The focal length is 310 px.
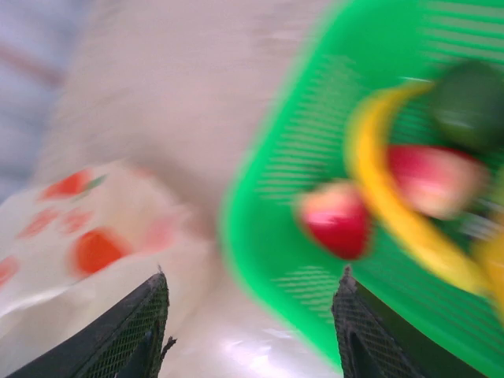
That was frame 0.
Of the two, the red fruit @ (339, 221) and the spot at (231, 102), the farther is the spot at (231, 102).
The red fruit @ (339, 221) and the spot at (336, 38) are fifteen centimetres apart.
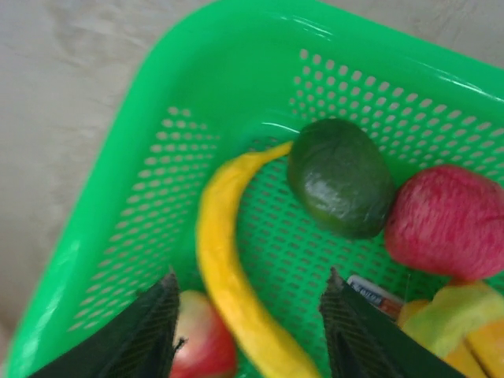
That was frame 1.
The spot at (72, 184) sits twenty-five centimetres from the camera.
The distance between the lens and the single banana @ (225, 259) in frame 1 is twenty centimetres.
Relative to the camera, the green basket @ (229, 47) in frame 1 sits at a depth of sixteen centimetres.
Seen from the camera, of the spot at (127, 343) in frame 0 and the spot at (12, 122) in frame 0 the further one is the spot at (12, 122) in frame 0.
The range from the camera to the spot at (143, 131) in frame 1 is fifteen centimetres.
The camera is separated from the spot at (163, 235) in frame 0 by thirty-one centimetres.
